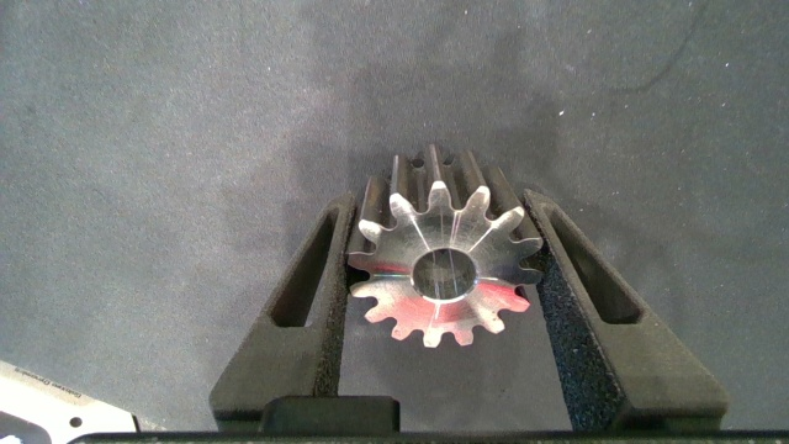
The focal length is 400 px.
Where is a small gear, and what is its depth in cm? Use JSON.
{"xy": [445, 238], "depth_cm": 9.5}
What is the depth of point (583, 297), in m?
0.08
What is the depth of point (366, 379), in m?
0.17
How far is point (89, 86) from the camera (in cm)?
12.3
